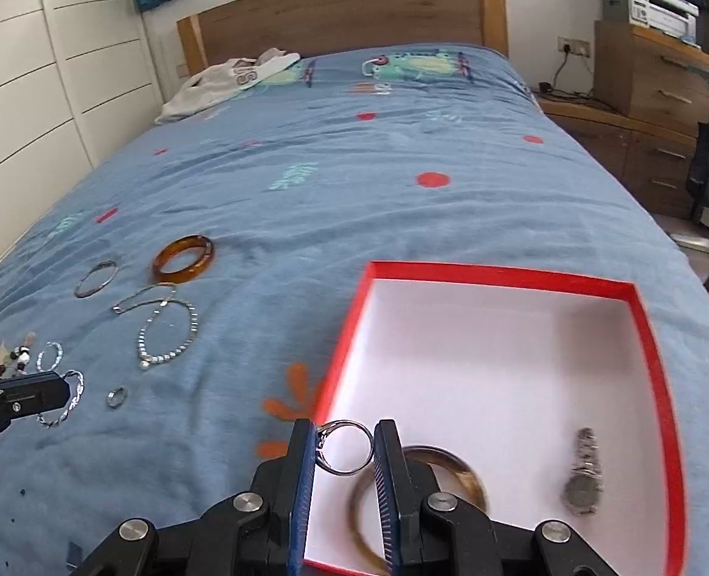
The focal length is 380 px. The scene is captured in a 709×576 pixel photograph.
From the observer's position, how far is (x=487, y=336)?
257mm

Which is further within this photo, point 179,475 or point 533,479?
point 179,475

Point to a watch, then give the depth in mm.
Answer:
(584, 475), 156 mm

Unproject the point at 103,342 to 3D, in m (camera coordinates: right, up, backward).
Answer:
(-0.249, -0.047, -0.310)

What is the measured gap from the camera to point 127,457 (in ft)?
0.69

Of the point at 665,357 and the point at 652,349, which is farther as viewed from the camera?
the point at 665,357

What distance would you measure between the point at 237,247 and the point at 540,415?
331mm

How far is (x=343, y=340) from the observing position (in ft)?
0.74

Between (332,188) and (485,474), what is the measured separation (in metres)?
0.40

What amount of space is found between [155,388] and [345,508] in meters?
0.18

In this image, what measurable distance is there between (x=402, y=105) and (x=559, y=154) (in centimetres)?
42.0

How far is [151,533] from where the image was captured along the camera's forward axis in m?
0.06

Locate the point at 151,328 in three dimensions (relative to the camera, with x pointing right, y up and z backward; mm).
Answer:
(-188, -33, -310)

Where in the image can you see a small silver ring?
(345, 447)

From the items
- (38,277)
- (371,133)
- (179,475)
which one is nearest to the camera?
(179,475)

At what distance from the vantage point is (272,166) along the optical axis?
1.926 ft

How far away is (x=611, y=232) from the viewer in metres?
0.35

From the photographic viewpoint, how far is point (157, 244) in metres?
0.43

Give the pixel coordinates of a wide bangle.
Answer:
[451, 466]

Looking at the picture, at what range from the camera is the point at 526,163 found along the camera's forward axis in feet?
1.69
